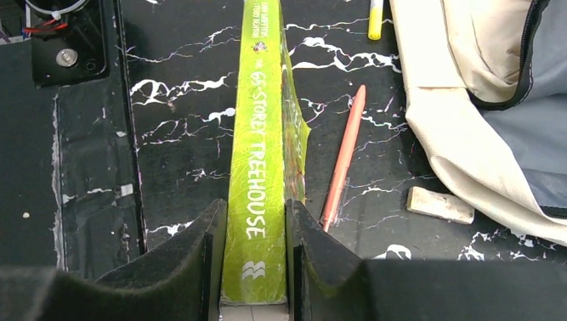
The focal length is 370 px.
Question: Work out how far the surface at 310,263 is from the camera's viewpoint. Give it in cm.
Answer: Maybe 7.9 centimetres.

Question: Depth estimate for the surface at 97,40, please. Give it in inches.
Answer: Estimated at 14.0 inches.

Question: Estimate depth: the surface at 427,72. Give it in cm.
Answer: Estimated at 33.8 centimetres.

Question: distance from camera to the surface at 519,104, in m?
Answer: I'd estimate 0.327 metres.

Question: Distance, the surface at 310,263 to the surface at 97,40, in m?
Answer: The distance is about 0.364 metres.

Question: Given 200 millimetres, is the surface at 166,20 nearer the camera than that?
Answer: no

